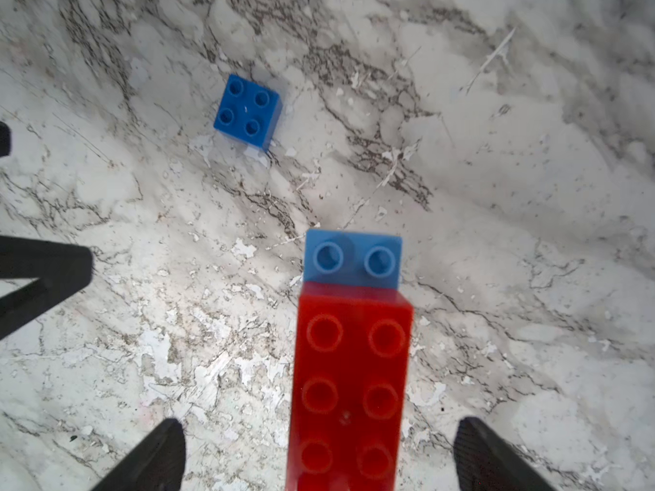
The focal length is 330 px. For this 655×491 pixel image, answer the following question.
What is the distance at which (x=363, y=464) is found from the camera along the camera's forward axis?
0.287 feet

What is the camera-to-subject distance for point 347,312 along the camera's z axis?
86 millimetres

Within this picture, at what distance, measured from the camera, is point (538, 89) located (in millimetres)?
217

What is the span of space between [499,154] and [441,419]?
17.3 cm

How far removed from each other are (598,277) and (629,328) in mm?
41

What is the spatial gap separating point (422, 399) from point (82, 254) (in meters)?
0.219

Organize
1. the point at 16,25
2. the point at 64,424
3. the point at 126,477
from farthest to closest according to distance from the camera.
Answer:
the point at 64,424 > the point at 16,25 > the point at 126,477

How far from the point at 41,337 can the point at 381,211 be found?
25.4cm

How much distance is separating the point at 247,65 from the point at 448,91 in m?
0.129

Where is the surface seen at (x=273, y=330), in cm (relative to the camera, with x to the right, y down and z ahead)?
(-3.8, 5.5, 22.5)

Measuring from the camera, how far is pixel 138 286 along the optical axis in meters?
0.220

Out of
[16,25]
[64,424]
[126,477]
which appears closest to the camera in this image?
[126,477]

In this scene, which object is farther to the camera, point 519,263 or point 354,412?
point 519,263

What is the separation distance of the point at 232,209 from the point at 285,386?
12.1cm

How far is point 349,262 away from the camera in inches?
4.07

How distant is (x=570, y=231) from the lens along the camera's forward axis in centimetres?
22.5

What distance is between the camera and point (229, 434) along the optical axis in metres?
0.230

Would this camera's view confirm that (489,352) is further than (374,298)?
Yes

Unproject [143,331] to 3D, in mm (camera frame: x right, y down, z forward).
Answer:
(-130, 57, 222)

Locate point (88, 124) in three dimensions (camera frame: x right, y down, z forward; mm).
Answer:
(-159, -75, 210)

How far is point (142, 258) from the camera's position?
21.8cm

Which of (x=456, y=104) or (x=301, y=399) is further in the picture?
(x=456, y=104)

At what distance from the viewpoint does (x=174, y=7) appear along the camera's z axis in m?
0.206
